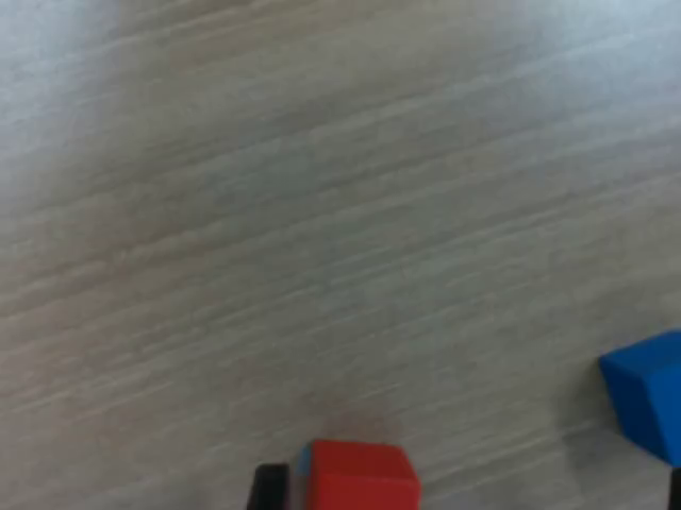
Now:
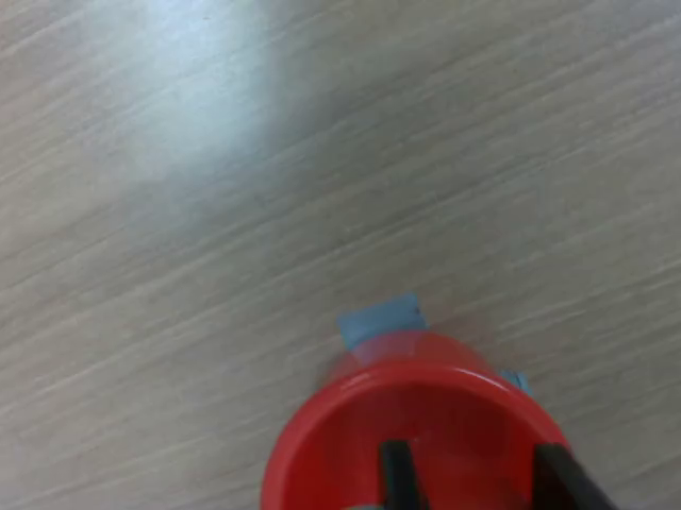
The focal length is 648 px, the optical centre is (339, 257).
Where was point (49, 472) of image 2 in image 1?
out of view
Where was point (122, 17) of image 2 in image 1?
out of view
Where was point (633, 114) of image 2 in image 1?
[138, 350]
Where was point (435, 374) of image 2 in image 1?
out of view
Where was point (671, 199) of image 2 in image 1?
[185, 469]
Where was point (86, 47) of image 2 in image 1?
out of view
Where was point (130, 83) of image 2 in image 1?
out of view
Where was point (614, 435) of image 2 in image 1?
out of view
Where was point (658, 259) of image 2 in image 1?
out of view
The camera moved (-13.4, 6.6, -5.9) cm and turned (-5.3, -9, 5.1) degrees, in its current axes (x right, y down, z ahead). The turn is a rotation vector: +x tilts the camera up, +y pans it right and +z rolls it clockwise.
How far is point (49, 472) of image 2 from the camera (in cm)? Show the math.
In image 1: out of view, so can't triangulate
Depth ≈ 28.0 cm
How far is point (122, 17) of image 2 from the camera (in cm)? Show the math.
In image 1: out of view, so can't triangulate
Depth ≈ 25.3 cm
